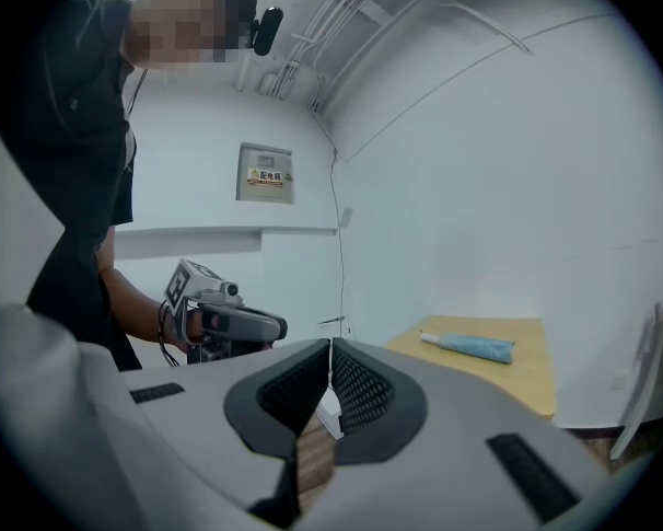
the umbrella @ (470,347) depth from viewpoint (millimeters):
409
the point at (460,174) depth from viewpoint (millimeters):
680
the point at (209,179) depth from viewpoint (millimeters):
972
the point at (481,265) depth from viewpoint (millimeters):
654
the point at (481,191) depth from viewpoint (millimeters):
604
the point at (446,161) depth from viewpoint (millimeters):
723
